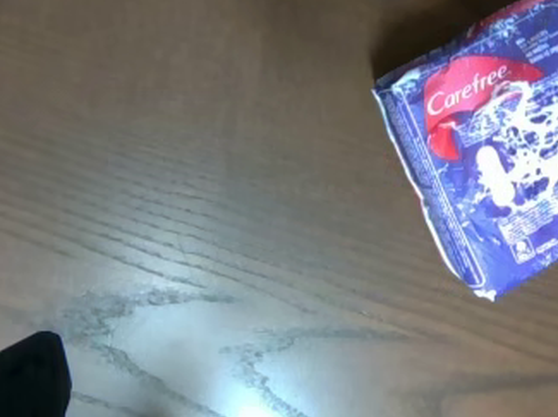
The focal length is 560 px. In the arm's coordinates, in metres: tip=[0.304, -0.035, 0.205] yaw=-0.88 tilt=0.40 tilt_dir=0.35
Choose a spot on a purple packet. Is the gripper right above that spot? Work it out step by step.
Purple packet: pixel (531, 138)
Going straight down, the gripper lands at: (275, 197)
Offset right in the image: about 0.117 m
Offset up in the image: about 0.035 m
Image right, in the arm's axes = (cos(yaw), sin(yaw)) = (cos(-0.88), sin(-0.88)) = (0.637, -0.771)
Image up, in the arm's axes = (-sin(yaw), cos(yaw)) = (0.771, 0.637)
Move = offset right * image right + offset up * image up = 0.117 * (0.637, -0.771) + 0.035 * (0.771, 0.637) = (0.102, -0.068) m
Goal = tip + move = (0.304, -0.035) + (0.102, -0.068) = (0.406, -0.103) m
Distance to move = sqrt(0.102^2 + (-0.068)^2) = 0.123 m
Lined up (within 0.02 m)? 0.123 >= 0.02, so no
